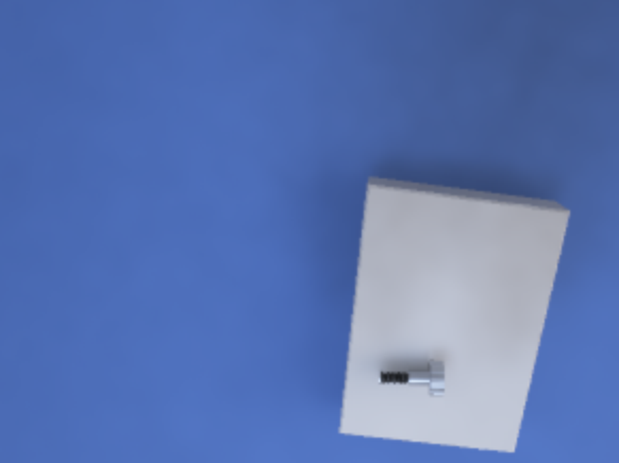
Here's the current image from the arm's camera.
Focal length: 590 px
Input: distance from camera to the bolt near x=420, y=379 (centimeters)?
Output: 18.9
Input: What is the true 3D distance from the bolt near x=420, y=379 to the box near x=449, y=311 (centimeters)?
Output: 2.5
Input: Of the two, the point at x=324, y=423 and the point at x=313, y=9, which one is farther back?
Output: point at x=324, y=423
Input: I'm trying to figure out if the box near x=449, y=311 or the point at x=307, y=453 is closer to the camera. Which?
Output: box near x=449, y=311
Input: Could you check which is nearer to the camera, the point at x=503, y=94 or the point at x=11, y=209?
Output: point at x=503, y=94
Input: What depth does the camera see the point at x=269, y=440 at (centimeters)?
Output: 23.3
